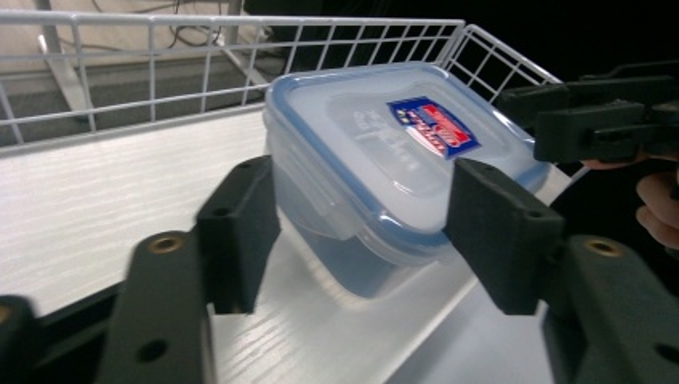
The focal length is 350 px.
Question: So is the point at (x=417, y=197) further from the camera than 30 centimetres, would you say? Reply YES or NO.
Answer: NO

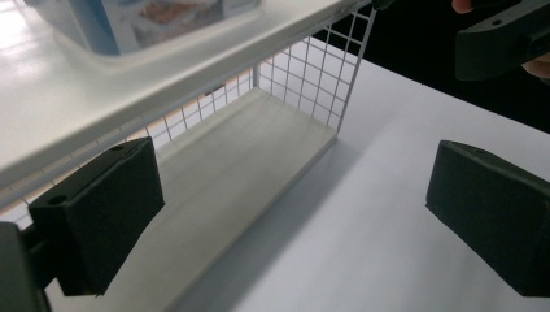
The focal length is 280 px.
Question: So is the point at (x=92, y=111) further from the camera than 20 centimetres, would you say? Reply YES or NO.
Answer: NO

